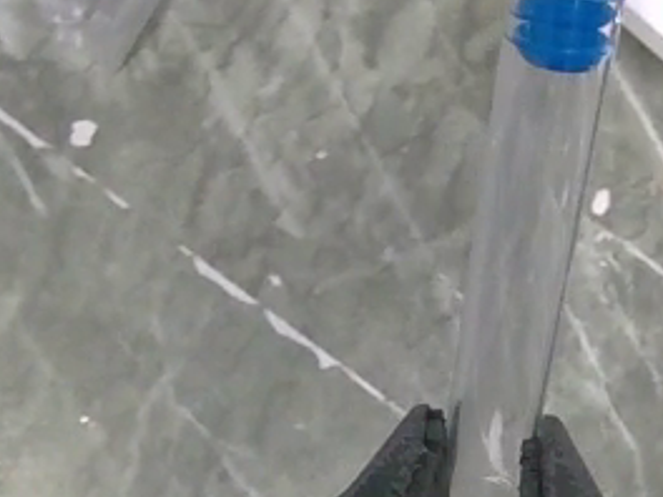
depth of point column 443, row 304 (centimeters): 30.2
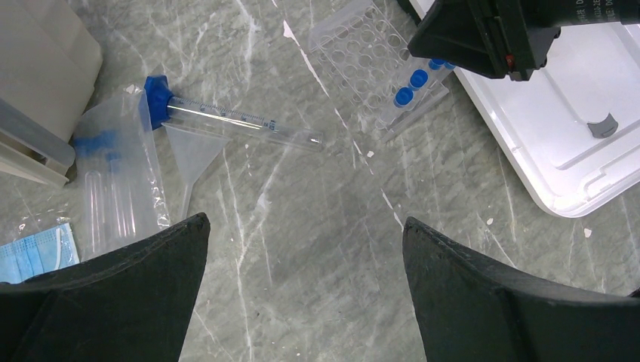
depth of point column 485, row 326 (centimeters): 7.5
